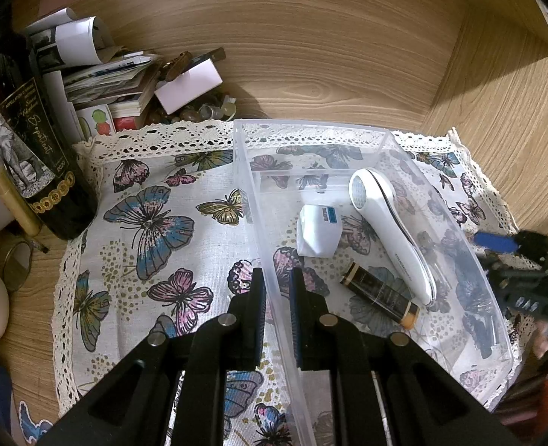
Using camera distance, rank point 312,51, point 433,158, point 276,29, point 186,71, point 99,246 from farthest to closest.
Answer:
point 433,158 → point 312,51 → point 276,29 → point 186,71 → point 99,246

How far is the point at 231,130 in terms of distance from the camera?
0.235 m

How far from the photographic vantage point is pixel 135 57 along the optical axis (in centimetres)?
14.4

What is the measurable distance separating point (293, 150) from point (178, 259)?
141 millimetres

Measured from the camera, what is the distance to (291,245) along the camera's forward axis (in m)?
0.200

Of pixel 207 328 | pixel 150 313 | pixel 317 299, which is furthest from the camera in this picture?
pixel 150 313

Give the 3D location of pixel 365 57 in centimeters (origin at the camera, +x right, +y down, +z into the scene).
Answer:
(14.6, -26.3, 27.9)

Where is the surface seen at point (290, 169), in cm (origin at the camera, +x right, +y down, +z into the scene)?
(1.7, -5.6, 24.0)

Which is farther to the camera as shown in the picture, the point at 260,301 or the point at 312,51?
the point at 312,51

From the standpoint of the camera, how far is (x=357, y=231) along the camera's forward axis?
0.715 feet

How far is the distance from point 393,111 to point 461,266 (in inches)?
13.71

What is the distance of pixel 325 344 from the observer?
72 millimetres

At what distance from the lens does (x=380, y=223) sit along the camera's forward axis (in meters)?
0.200

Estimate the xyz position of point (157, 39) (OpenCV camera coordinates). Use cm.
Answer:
(-15.1, -23.3, 19.7)

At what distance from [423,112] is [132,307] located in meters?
0.573

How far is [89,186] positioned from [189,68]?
169 mm

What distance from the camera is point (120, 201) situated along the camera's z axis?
19.6cm

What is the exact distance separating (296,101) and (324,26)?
0.434 ft

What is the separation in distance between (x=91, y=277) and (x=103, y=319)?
42 mm

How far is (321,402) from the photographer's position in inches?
4.85

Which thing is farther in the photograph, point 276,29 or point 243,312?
point 276,29

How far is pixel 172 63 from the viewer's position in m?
0.185
